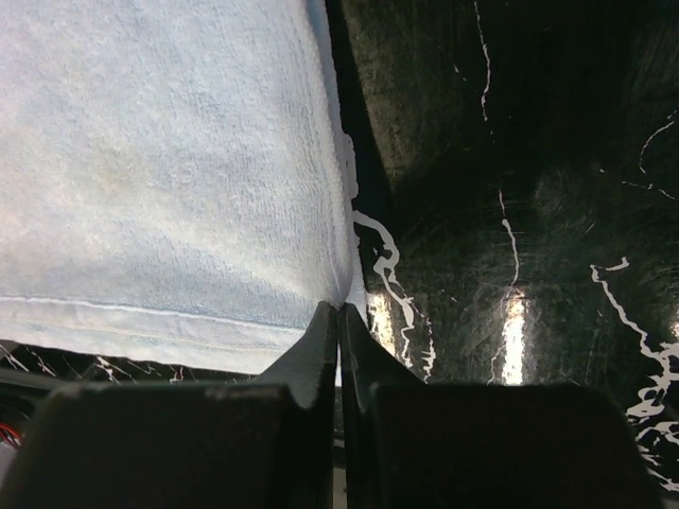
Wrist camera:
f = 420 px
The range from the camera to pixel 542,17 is 10 cm.
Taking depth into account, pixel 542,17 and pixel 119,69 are 13 cm apart.
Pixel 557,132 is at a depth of 11 cm.
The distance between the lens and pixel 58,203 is 20 cm.
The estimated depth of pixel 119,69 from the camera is 14 cm.
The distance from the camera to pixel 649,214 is 12 cm.
